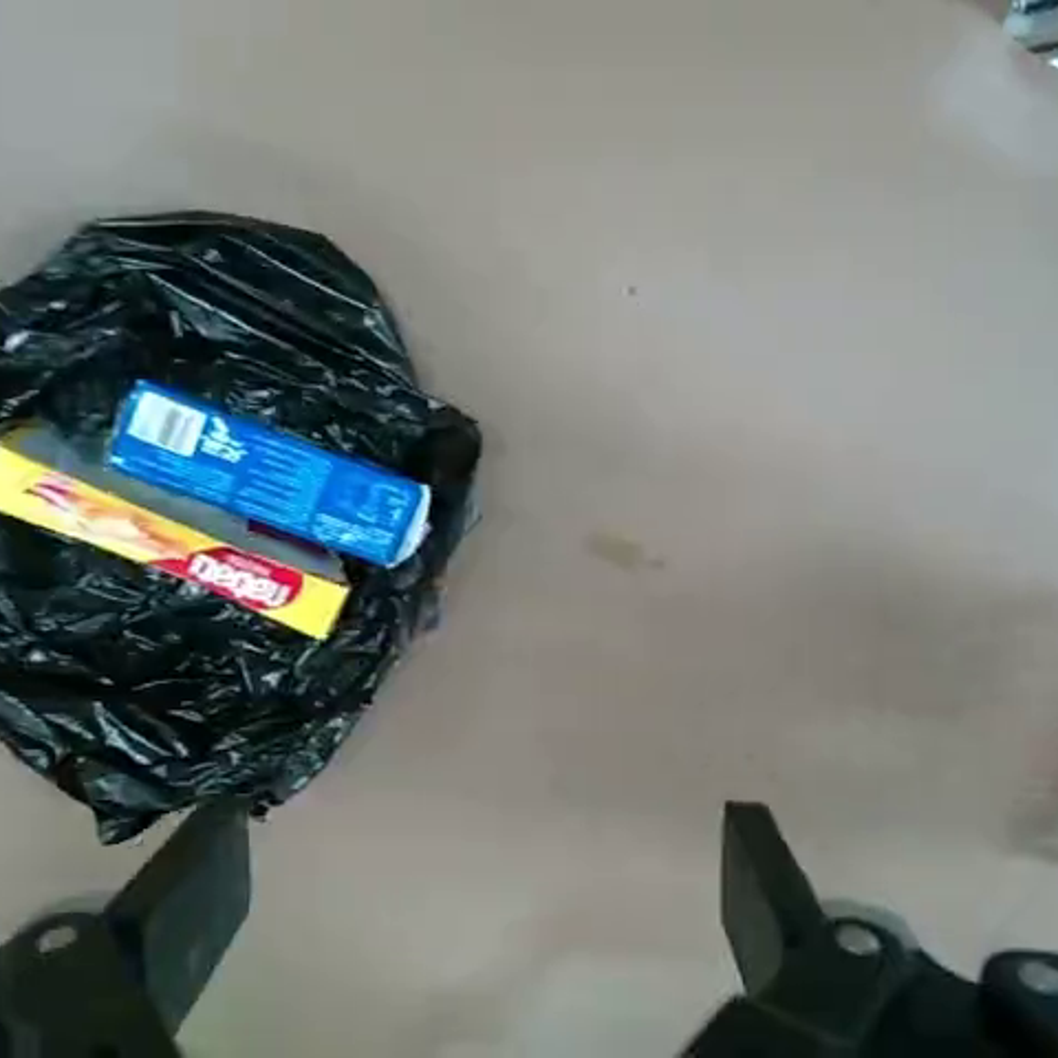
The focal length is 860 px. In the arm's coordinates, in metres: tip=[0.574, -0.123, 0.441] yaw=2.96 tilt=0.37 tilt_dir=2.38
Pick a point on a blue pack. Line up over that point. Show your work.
Blue pack: at (206, 452)
Going straight down, the gripper lands at: (323, 421)
Offset right in the image ≈ -0.068 m
Offset up in the image ≈ -0.008 m
Image right, in the arm's axes = (cos(yaw), sin(yaw)) = (cos(2.96), sin(2.96)) = (-0.984, 0.181)
Image up, in the arm's axes = (-sin(yaw), cos(yaw)) = (-0.181, -0.984)
Move = offset right · image right + offset up · image up = -0.068 · (-0.984, 0.181) + (-0.008) · (-0.181, -0.984) = (0.068, -0.004) m
Goal = tip + move = (0.574, -0.123) + (0.068, -0.004) = (0.642, -0.127) m
Length of the move = √(0.068² + (-0.004)²) = 0.068 m
Lined up before moving (within 0.02 m)? 0.068 ≥ 0.02, so no
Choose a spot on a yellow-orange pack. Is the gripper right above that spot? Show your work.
Yellow-orange pack: at (29, 472)
Going straight down, the gripper lands at: (323, 421)
Offset right in the image ≈ -0.152 m
Offset up in the image ≈ -0.005 m
Image right, in the arm's axes = (cos(yaw), sin(yaw)) = (cos(2.96), sin(2.96)) = (-0.984, 0.181)
Image up, in the arm's axes = (-sin(yaw), cos(yaw)) = (-0.181, -0.984)
Move = offset right · image right + offset up · image up = -0.152 · (-0.984, 0.181) + (-0.005) · (-0.181, -0.984) = (0.150, -0.023) m
Goal = tip + move = (0.574, -0.123) + (0.150, -0.023) = (0.724, -0.146) m
Length of the move = √(0.150² + (-0.023)²) = 0.152 m
Lined up (within 0.02 m)? 0.152 ≥ 0.02, so no
